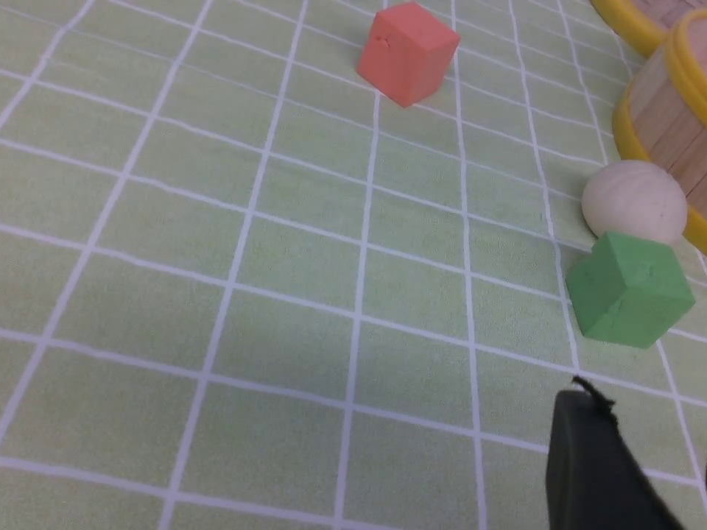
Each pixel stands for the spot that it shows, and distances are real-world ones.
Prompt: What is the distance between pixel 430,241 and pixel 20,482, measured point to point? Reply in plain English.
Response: My estimate is 177 mm.

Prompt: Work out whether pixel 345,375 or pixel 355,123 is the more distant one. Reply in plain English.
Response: It's pixel 355,123.

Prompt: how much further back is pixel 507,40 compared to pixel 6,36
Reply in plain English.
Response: Pixel 507,40 is 163 mm farther back.

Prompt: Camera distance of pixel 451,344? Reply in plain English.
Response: Estimated at 255 mm.

